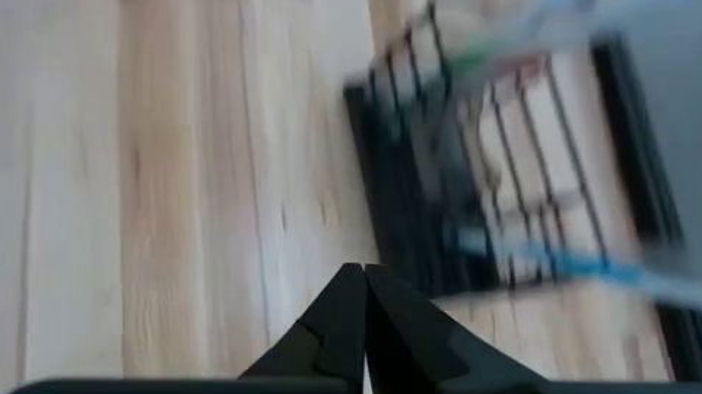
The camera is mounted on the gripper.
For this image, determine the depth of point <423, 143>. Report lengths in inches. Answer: 10.0
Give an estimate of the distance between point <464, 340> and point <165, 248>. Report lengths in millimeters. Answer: 222
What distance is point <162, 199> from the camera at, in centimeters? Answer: 26.3
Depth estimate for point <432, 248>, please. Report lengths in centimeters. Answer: 28.2
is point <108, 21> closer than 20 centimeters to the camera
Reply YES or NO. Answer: NO
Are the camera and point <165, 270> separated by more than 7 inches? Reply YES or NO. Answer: YES
